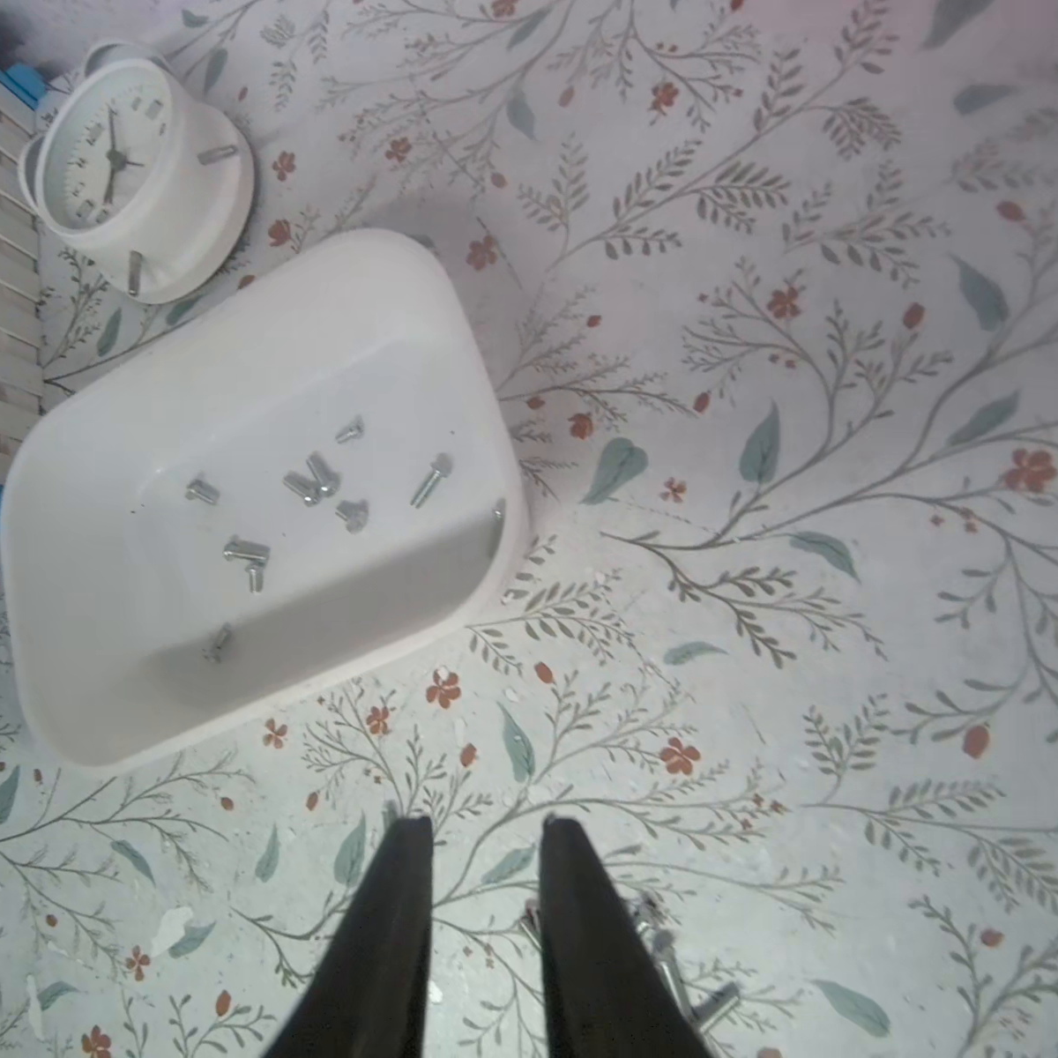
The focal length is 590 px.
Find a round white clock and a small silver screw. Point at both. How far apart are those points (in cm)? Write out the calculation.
Round white clock: at (140, 167), depth ≈ 31.5 cm
Small silver screw: at (440, 465), depth ≈ 29.0 cm
Gap in the image plane ≈ 22.1 cm
Depth gap = 31.5 − 29.0 = 2.5 cm
Total distance = √(gap in the image plane² + depth gap²) = √(22.1² + 2.5²) = 22.2 cm
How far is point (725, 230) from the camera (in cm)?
26.4
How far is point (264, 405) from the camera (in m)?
0.32
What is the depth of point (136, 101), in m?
0.33
